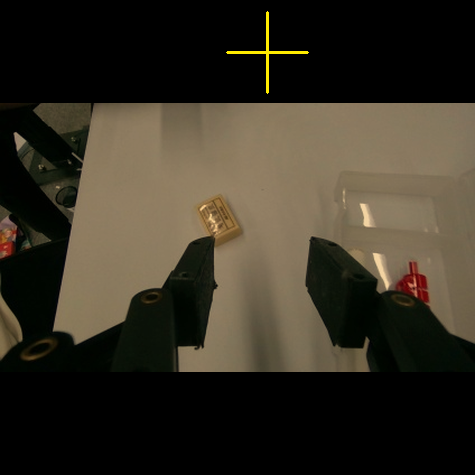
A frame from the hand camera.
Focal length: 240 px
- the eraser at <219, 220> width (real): 22 mm
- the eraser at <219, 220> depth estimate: 173 mm
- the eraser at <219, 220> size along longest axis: 34 mm
